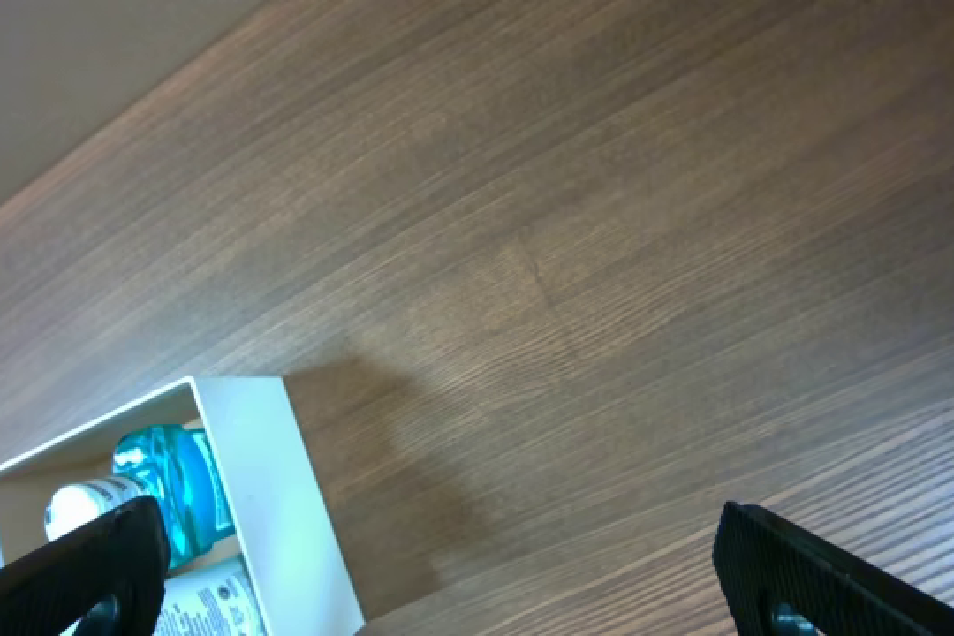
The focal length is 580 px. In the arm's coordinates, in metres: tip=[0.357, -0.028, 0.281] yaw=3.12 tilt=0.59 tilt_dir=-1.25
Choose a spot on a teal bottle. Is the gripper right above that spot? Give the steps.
Teal bottle: at (181, 486)
Spot straight below the gripper: (556, 424)
Offset right in the picture ≈ -0.190 m
Offset up in the picture ≈ -0.030 m
Picture right, in the arm's axes = (cos(yaw), sin(yaw)) = (cos(3.12), sin(3.12)) = (-1.000, 0.022)
Picture up, in the arm's axes = (-sin(yaw), cos(yaw)) = (-0.022, -1.000)
Move = offset right × picture right + offset up × picture up = -0.190 × (-1.000, 0.022) + (-0.030) × (-0.022, -1.000) = (0.191, 0.026) m
New position = tip + move = (0.357, -0.028) + (0.191, 0.026) = (0.548, -0.002) m
Distance to move = √(0.191² + 0.026²) = 0.193 m
Lined up (within 0.02 m)? 0.193 ≥ 0.02, so no
